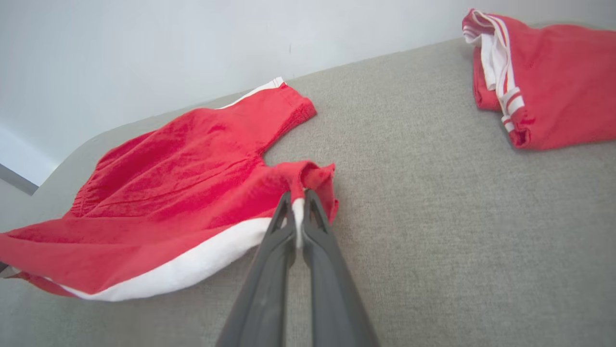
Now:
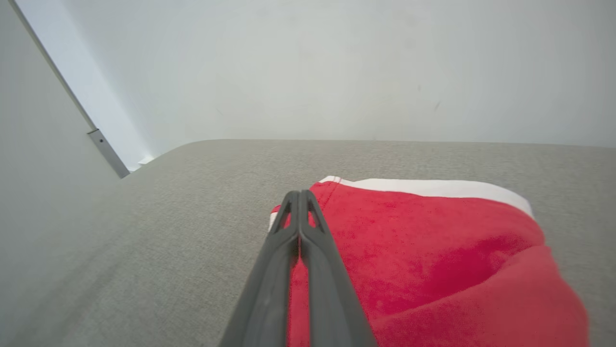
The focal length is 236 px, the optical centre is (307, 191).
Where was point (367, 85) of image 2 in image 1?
[225, 48]
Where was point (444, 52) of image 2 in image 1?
[273, 11]
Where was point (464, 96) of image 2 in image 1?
[301, 45]
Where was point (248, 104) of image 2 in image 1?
[125, 87]
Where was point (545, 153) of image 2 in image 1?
[324, 84]
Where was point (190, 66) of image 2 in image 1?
[50, 61]
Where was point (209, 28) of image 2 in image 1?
[56, 18]
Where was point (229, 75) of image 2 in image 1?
[95, 62]
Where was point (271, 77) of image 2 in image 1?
[138, 56]
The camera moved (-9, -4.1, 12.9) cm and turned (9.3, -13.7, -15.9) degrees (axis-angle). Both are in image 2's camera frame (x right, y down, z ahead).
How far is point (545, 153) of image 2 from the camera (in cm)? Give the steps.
Match in image 1: (324, 84)
Lens distortion: too large to triangulate
Estimated depth ≈ 22.2 cm
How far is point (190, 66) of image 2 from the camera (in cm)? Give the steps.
Match in image 1: (50, 61)
Lens distortion: too large to triangulate
Estimated depth ≈ 66.2 cm
